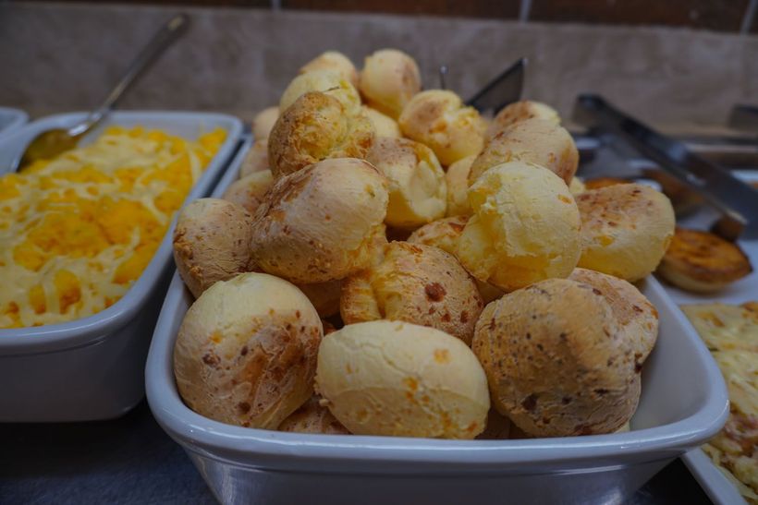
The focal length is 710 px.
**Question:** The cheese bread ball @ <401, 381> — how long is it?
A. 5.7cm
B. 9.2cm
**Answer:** A.

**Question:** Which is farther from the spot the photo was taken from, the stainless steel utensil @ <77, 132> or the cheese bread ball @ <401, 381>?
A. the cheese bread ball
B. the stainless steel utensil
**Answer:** B.

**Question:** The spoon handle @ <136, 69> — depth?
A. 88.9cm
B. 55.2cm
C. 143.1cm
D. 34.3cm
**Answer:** B.

